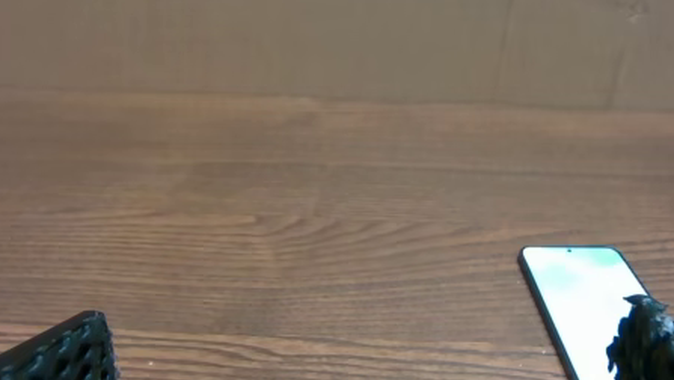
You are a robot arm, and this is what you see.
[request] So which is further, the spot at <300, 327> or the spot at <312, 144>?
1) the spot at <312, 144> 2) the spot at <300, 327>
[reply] 1)
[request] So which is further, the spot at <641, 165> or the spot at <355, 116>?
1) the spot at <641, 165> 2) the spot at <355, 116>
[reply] 2)
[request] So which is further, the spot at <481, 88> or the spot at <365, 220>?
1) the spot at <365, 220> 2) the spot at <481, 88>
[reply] 2)
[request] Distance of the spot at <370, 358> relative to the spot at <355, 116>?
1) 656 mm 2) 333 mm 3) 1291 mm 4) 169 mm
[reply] 2)
